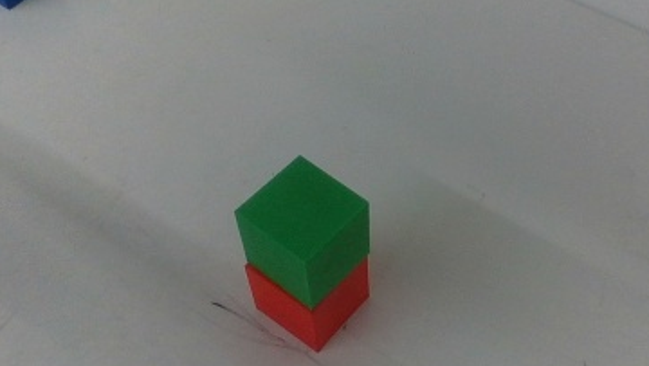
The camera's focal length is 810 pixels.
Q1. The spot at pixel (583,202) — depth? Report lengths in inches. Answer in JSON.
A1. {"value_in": 21}

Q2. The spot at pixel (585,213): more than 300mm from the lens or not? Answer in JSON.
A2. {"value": true}

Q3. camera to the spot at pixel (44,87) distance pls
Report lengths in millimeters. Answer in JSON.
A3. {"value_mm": 616}

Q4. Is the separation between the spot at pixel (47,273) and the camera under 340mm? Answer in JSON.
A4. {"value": false}

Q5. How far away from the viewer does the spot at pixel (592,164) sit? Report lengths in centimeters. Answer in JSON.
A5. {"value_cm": 56}

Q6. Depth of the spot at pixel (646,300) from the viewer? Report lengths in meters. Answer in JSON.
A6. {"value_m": 0.50}

